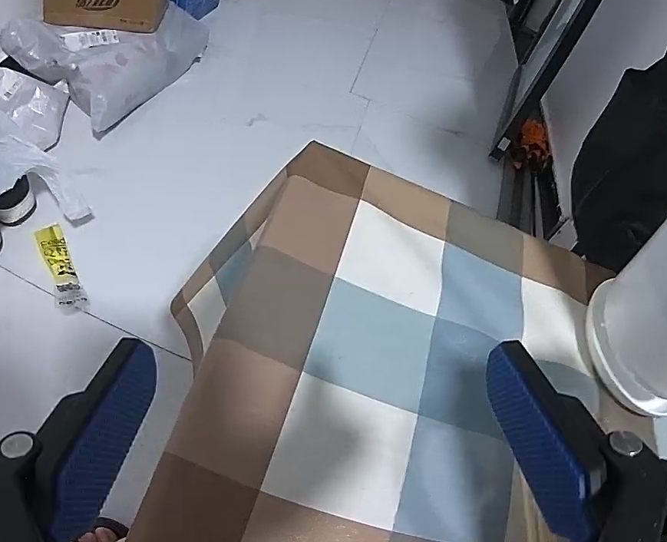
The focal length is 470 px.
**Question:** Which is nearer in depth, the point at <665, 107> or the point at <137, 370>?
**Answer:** point at <137, 370>

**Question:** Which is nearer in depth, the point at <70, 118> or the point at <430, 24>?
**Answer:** point at <70, 118>

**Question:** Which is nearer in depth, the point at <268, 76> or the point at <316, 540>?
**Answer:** point at <316, 540>

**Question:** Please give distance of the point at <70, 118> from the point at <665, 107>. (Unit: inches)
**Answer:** 39.8

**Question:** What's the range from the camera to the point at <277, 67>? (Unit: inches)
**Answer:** 43.1

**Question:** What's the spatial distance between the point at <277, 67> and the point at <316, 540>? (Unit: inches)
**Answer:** 43.8

